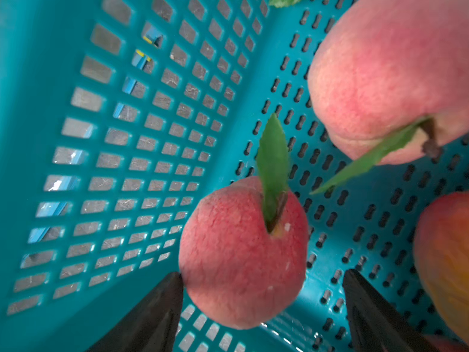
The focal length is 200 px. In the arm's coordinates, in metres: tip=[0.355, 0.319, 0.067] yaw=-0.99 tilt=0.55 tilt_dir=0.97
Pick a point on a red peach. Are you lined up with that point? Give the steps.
Red peach: pixel (243, 266)
Spot straight below the gripper: (263, 289)
Error right in the picture ≈ -0.005 m
Error up in the picture ≈ 0.015 m
Picture right, in the arm's axes = (cos(yaw), sin(yaw)) = (cos(-0.99), sin(-0.99)) = (0.549, -0.836)
Picture up, in the arm's axes = (-sin(yaw), cos(yaw)) = (0.836, 0.549)
Move = error right × picture right + error up × picture up = -0.005 × (0.549, -0.836) + 0.015 × (0.836, 0.549) = (0.010, 0.012) m
Target = tip + move = (0.355, 0.319) + (0.010, 0.012) = (0.365, 0.331) m
Length of the move = √(0.010² + 0.012²) = 0.016 m
Lined up (within 0.02 m)? 0.016 < 0.02, so yes
